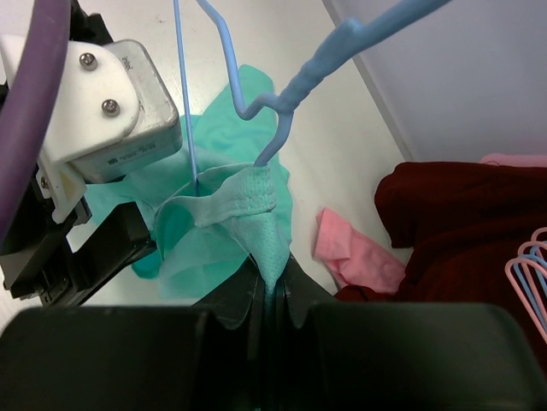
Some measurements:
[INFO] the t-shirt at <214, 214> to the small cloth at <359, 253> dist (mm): 402
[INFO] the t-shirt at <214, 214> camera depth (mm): 140
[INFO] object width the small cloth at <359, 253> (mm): 87
